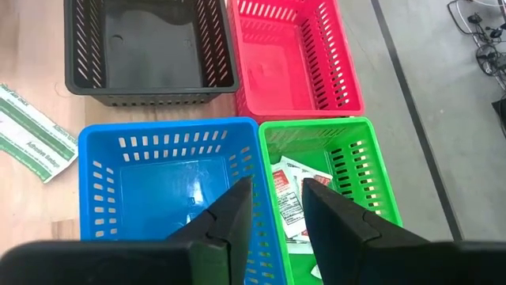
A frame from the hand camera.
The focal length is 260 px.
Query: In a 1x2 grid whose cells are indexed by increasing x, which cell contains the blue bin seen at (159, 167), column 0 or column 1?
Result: column 0
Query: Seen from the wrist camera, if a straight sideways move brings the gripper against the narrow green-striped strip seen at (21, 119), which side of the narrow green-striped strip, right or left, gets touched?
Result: right
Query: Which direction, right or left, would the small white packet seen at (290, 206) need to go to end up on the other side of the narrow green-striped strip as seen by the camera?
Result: left
